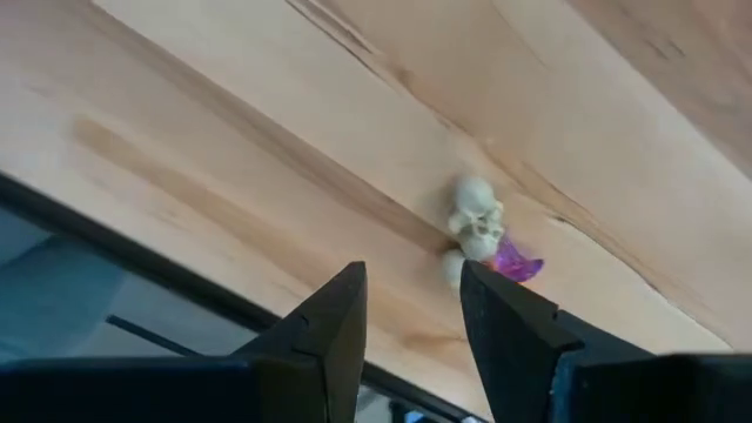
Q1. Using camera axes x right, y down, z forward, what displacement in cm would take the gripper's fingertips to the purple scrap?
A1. (4.6, 0.2, 5.5)

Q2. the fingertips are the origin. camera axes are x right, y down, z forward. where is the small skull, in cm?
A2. (2.8, -1.5, 4.5)

